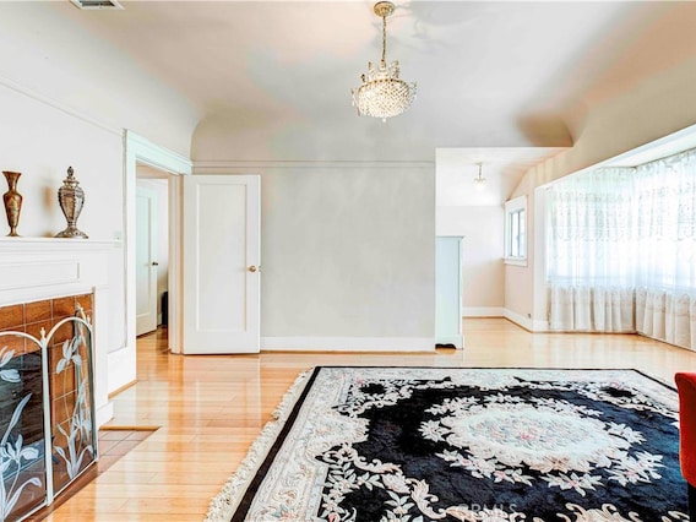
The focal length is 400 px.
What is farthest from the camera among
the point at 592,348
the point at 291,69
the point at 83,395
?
the point at 592,348

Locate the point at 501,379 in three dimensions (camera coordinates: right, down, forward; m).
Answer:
(1.33, 1.02, 3.43)

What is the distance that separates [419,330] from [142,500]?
320 centimetres

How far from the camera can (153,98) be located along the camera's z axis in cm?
375

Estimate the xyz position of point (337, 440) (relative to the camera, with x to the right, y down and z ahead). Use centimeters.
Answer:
(-6, 106, 239)

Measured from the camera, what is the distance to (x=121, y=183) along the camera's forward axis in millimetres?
3467

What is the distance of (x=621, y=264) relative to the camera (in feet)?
17.2

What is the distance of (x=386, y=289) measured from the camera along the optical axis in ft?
15.0

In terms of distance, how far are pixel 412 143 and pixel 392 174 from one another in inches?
15.9

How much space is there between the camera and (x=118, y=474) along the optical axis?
2136 millimetres

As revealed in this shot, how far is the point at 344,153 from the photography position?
4.59 m

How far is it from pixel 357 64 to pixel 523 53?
129 cm

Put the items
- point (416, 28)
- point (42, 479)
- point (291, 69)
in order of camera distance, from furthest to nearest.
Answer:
point (291, 69), point (416, 28), point (42, 479)

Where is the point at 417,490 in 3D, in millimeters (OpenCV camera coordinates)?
(326, 1074, 1875)

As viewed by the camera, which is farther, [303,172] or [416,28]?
[303,172]

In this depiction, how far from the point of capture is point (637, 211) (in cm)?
512

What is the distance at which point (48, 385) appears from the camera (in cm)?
204

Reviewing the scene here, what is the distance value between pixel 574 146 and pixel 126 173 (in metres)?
4.56

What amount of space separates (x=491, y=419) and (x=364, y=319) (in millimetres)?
2167

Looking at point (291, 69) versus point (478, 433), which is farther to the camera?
point (291, 69)

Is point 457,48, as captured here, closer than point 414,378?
Yes

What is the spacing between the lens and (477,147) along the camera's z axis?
4518mm

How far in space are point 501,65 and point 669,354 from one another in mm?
3540
